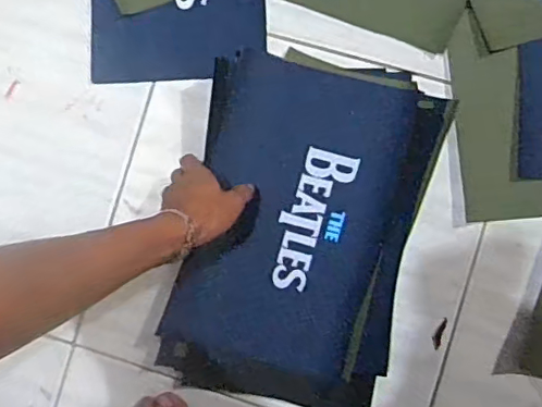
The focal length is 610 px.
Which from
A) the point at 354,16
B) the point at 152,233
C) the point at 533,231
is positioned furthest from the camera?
the point at 354,16

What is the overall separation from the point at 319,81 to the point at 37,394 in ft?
1.580

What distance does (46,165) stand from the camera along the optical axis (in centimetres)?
72.7

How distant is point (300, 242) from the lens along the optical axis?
0.668m

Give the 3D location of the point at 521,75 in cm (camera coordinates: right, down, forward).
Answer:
(27.3, -13.9, 65.7)

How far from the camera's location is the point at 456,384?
0.643m

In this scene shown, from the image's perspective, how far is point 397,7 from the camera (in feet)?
2.253

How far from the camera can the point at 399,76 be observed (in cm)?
67.0

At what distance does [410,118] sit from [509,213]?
0.158 metres

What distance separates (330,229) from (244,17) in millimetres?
264

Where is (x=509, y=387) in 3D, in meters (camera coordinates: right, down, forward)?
(0.255, 0.197, 0.634)

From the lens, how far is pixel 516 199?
0.668 m

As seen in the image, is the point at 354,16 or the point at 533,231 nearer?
the point at 533,231

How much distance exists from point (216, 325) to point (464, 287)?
0.899 feet

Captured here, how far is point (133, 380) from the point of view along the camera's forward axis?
70.4 centimetres

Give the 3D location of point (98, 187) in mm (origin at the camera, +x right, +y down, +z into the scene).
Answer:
(-200, -18, 718)

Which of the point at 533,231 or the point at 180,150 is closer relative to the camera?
the point at 533,231

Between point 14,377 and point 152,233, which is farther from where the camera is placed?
point 14,377

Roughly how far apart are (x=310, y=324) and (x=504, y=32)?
1.238 feet

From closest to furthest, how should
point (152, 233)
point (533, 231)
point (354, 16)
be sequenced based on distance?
point (152, 233) < point (533, 231) < point (354, 16)

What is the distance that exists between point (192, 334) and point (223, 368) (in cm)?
5.1

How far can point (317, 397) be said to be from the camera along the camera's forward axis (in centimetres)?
65.9

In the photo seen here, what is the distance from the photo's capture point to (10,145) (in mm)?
736
